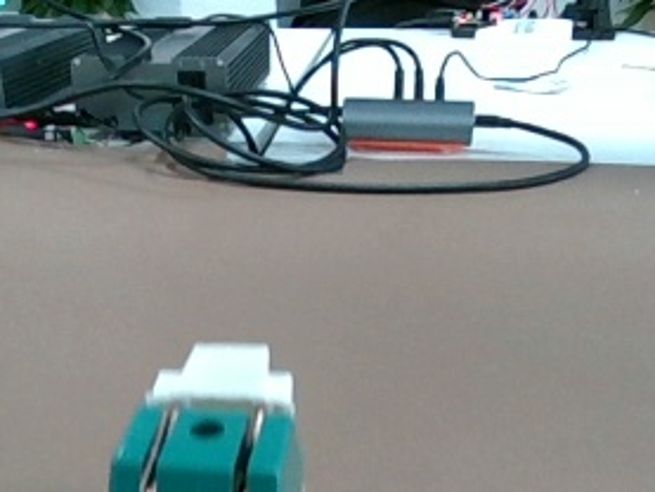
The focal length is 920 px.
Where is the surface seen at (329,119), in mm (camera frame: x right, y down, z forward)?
(1, -88, 673)

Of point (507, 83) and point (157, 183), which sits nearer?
point (157, 183)

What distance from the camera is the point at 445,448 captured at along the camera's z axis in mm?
304

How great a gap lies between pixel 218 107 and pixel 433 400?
397 mm

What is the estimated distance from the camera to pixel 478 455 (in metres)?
0.30

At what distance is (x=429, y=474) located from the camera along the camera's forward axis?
29.0 centimetres

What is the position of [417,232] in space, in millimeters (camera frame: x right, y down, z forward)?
(47, -6, 501)

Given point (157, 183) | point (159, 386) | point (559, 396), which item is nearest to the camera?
point (159, 386)

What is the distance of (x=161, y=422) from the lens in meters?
0.23

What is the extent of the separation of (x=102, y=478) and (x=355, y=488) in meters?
0.08

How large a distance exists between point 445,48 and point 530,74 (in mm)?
182

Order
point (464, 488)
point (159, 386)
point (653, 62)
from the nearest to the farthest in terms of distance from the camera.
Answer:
point (159, 386), point (464, 488), point (653, 62)

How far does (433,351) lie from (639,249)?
16.8 cm

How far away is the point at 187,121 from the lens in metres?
0.66

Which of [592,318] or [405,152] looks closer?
[592,318]

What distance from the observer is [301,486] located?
10.00 inches

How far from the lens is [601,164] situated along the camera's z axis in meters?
0.63

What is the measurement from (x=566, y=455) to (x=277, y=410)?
0.12m

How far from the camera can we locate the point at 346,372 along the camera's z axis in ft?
1.16

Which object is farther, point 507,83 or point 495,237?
point 507,83

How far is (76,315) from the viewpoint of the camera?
0.40 metres

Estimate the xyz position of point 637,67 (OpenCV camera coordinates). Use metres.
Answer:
(0.320, -0.182, 1.014)

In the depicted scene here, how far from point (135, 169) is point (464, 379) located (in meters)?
0.34
